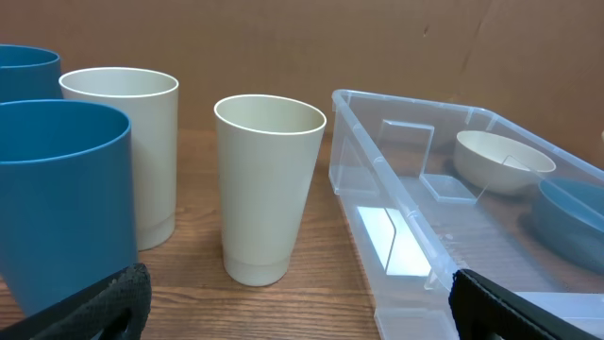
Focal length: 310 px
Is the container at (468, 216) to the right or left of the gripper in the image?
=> Right
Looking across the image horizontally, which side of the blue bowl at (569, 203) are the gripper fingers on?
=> Left
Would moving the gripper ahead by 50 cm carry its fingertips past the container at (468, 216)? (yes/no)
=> Yes
